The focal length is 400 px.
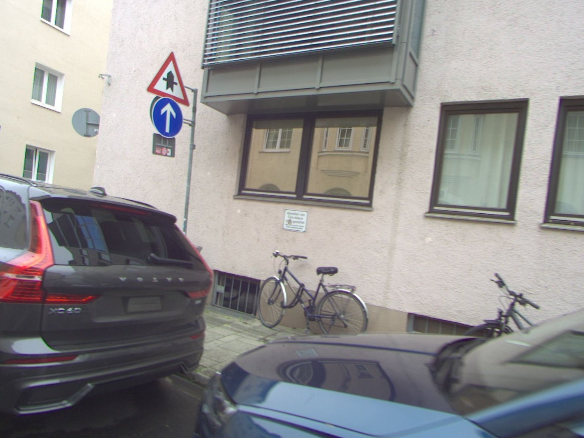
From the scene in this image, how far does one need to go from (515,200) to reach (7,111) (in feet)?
49.2

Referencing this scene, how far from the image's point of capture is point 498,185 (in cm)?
495

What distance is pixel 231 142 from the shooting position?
21.5ft

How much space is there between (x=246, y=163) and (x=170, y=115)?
1.38m

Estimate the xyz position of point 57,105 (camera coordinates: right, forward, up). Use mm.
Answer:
(-8738, 14780, 4053)

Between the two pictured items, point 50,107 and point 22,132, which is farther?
point 50,107

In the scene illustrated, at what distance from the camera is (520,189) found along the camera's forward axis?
4.54 meters

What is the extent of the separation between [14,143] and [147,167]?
29.5ft

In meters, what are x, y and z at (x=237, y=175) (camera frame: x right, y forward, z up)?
(-0.88, 6.47, 0.67)

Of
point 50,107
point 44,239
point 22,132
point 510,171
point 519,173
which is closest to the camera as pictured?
point 44,239

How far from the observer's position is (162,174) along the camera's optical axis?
23.6 ft

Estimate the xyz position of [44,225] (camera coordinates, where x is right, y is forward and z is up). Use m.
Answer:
(-1.47, 2.34, -0.04)

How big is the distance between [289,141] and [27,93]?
11.9 metres

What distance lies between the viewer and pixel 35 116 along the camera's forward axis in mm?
13924

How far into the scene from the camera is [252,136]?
6.62 metres

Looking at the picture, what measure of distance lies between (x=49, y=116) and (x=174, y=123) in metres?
10.9

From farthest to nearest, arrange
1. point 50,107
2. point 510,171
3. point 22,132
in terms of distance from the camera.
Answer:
1. point 50,107
2. point 22,132
3. point 510,171

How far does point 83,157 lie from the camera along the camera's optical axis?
51.8 ft

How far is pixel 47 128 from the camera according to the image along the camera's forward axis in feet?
47.2

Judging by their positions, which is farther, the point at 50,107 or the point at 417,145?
the point at 50,107

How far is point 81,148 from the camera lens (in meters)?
15.7

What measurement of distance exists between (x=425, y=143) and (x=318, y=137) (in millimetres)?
1724
